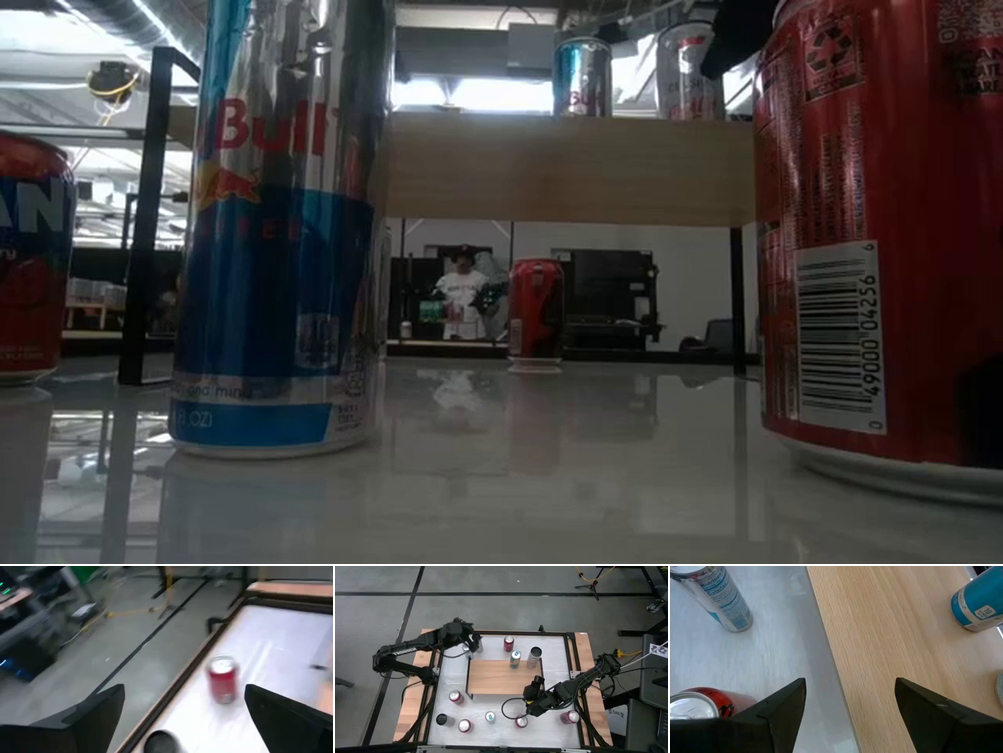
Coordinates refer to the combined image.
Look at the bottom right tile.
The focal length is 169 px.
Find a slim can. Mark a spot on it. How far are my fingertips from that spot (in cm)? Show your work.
Where the fingertips would meet: pixel (851, 687), depth ≈ 10.9 cm
Slim can: pixel (719, 594), depth ≈ 19.9 cm
Ahead = object depth - fingertip depth = 19.9 - 10.9 = 9.0 cm
Right of the fingertips ≈ -14.8 cm
Down from the fingertips ≈ -9.5 cm
Distance = √(ahead² + right² + down²) = √(9.0² + (-14.8)² + (-9.5)²) = 19.8 cm
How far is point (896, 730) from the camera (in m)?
0.147
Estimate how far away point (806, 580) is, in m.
0.339
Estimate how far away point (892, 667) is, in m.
0.160
